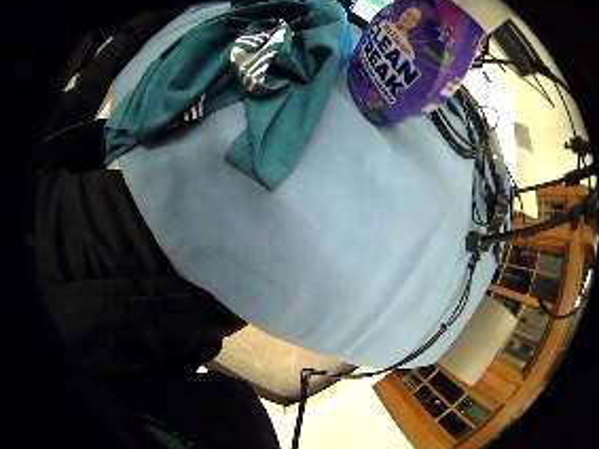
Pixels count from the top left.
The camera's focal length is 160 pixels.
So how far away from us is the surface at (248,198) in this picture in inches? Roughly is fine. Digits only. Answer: 5
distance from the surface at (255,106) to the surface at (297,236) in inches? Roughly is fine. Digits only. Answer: 4
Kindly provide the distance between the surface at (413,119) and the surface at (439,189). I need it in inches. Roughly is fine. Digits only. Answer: 3
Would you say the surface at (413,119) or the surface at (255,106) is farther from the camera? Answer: surface at (413,119)
